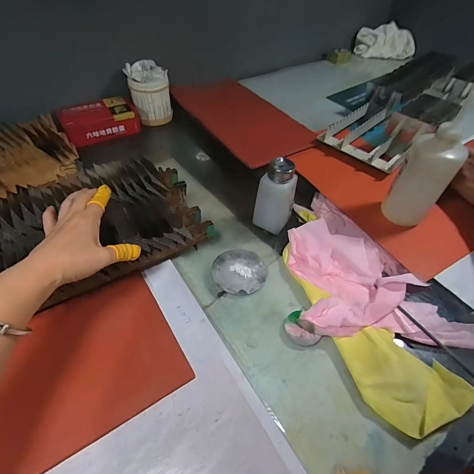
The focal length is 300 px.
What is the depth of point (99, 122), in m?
0.677
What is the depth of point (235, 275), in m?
0.466
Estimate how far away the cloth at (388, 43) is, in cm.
105.3
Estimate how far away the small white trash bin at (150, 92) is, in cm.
74.4
